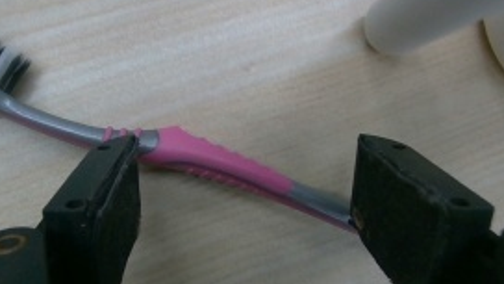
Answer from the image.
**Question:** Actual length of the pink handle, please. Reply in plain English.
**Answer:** 1.6 in.

